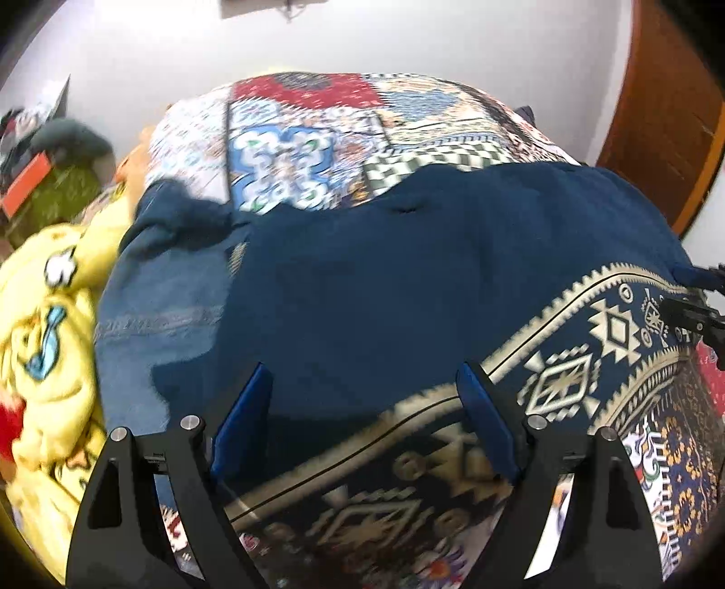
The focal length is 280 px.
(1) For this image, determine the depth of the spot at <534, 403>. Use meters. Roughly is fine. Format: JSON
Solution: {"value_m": 0.10}
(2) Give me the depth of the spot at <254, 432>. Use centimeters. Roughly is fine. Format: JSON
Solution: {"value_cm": 8}
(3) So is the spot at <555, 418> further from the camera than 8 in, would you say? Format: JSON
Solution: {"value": false}
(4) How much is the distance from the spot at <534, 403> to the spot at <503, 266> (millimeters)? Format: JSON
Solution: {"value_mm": 70}
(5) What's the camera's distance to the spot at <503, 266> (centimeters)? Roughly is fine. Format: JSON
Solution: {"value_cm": 13}
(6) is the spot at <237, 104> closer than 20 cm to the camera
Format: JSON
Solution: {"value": false}
